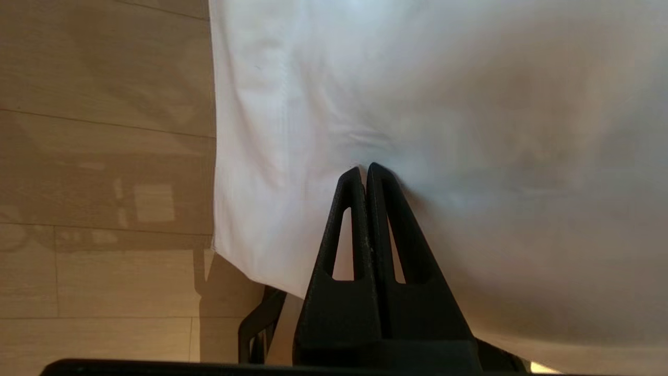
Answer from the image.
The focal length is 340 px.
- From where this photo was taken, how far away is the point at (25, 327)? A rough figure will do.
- Around 688 mm.
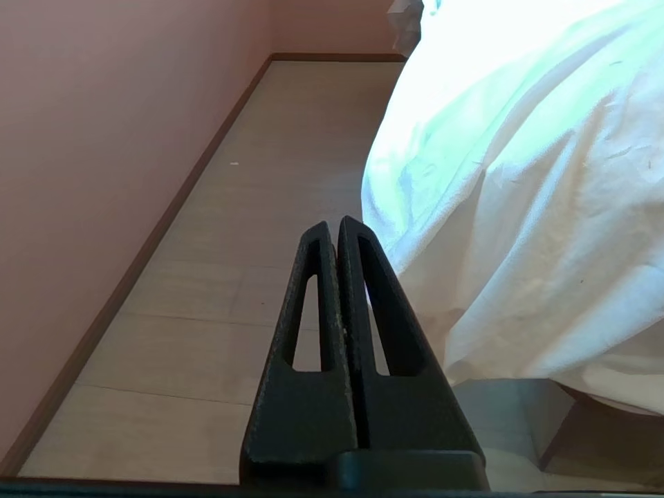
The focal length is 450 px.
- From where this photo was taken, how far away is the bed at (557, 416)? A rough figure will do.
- Around 685 mm.
